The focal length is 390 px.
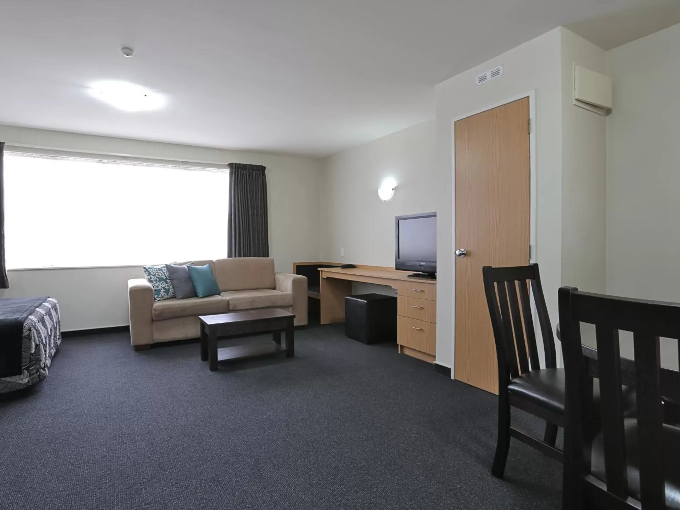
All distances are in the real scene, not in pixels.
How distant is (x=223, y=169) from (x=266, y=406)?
12.8ft

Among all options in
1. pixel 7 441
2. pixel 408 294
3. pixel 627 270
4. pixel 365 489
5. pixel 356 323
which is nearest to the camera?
pixel 365 489

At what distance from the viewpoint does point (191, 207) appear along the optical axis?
536cm

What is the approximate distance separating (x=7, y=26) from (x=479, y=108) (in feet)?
10.2

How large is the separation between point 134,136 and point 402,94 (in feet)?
11.1

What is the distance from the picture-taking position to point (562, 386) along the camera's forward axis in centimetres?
157

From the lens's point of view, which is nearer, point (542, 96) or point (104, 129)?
point (542, 96)

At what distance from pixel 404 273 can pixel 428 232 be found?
24.1 inches

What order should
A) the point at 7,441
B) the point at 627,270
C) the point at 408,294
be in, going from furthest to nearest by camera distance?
the point at 408,294 > the point at 627,270 > the point at 7,441

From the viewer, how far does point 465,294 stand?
9.72 feet

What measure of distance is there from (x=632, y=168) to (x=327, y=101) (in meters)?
2.49

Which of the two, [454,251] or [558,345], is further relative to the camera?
[454,251]

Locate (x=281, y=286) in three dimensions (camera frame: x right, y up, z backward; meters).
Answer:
(-0.77, -0.41, -5.06)

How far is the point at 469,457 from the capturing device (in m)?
1.96

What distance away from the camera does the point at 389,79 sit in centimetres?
316

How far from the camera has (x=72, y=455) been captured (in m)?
2.00

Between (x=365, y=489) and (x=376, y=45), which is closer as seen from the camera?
(x=365, y=489)

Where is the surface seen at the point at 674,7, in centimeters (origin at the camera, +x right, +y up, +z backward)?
(188, 139, -218)

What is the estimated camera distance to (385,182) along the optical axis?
484 cm

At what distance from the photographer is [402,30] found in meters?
2.44

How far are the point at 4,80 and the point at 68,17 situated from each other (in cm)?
137

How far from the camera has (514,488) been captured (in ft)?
5.59

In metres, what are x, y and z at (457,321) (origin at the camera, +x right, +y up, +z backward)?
(0.93, -0.52, -3.04)
